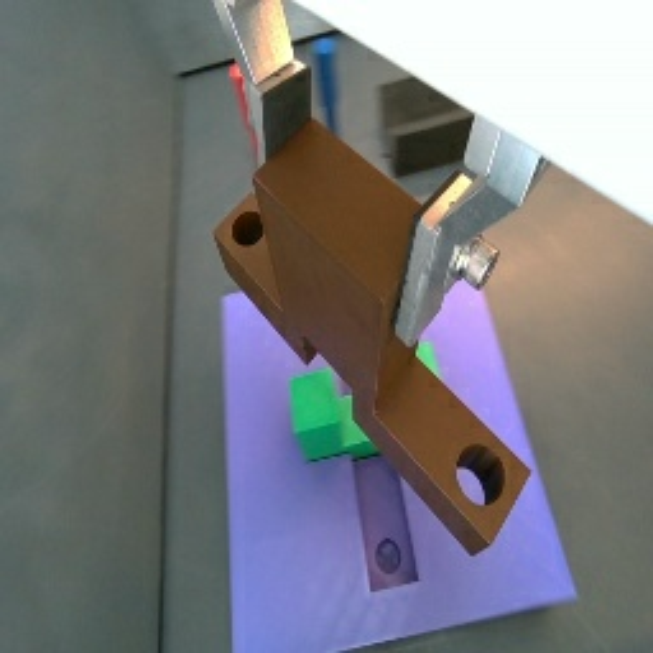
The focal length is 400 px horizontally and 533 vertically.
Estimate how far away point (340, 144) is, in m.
0.157
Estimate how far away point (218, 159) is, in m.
0.525
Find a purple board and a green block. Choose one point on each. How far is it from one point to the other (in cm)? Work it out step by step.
Purple board: at (299, 582), depth ≈ 28.0 cm
Green block: at (317, 411), depth ≈ 26.7 cm
Offset across the image ≈ 9.4 cm
Depth offset = 28.0 − 26.7 = 1.3 cm
Total distance = √(offset across the image² + depth offset²) = √(9.4² + 1.3²) = 9.5 cm
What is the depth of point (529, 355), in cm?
37.5
